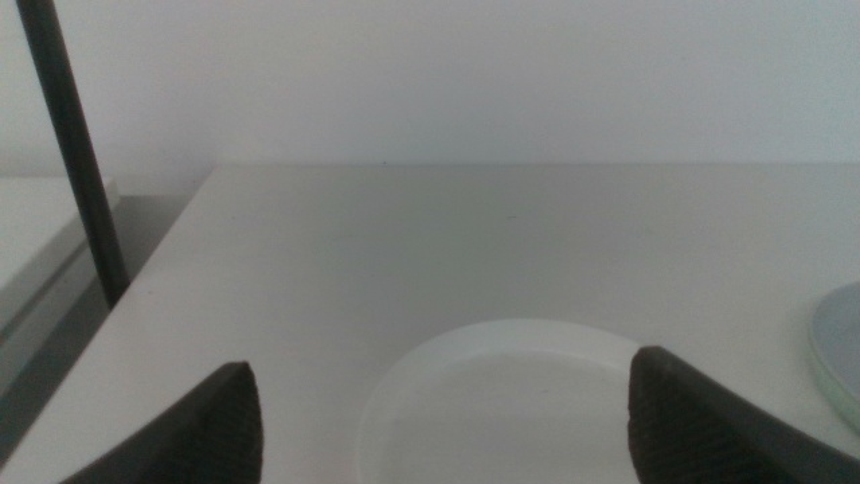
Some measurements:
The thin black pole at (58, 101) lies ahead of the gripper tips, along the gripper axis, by 283 mm.
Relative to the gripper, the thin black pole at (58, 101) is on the left.
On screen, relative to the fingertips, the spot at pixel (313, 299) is higher.
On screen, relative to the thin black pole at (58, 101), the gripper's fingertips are lower.
